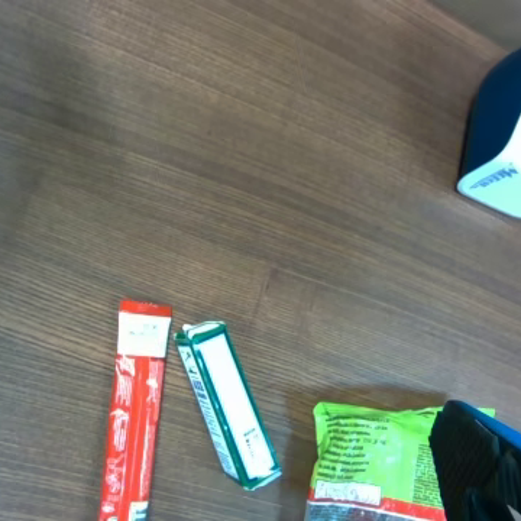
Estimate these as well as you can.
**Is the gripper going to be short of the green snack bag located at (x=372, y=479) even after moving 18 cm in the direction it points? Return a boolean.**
false

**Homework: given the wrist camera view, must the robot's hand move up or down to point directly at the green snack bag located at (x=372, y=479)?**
For the jaws to point directly at the green snack bag located at (x=372, y=479), the camera frame direction is down.

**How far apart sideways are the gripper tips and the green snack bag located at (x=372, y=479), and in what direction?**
The lateral move that lines the hand up with the green snack bag located at (x=372, y=479) is 11.2 cm to the right.

